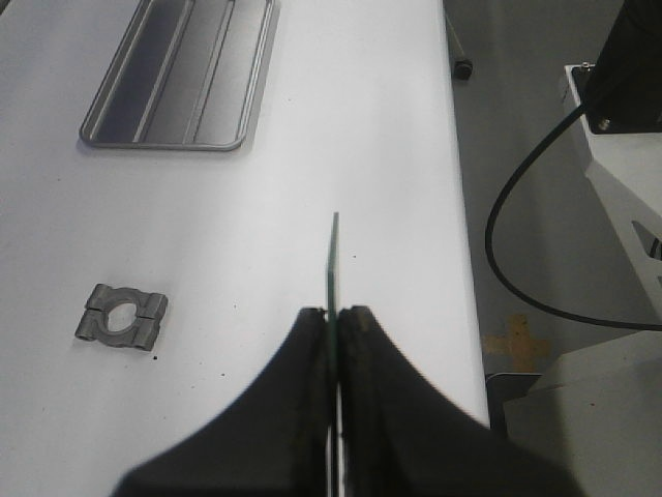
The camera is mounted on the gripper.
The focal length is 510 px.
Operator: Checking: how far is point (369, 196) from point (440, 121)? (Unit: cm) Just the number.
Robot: 10.3
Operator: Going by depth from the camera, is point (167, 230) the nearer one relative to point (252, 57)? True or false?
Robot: True
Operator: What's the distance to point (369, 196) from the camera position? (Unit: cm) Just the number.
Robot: 40.7
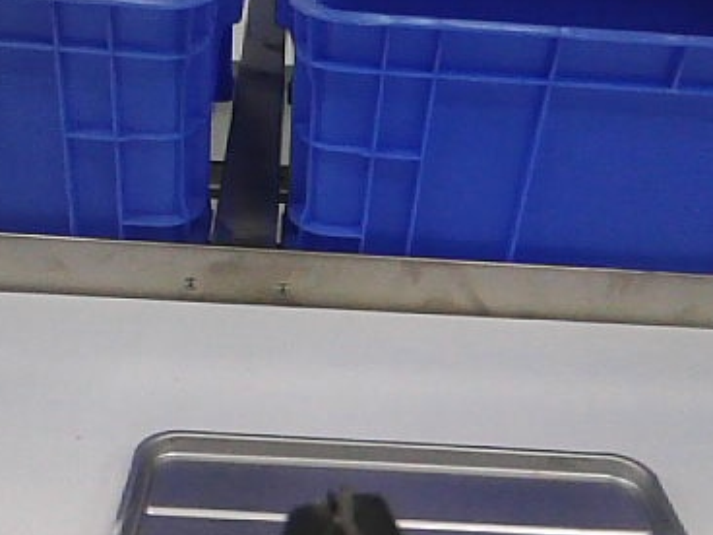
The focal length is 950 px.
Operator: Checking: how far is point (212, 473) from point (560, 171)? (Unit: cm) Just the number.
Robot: 27.9
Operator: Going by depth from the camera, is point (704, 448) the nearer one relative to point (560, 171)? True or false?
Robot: True
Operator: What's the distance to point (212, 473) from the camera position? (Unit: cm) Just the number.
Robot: 42.4
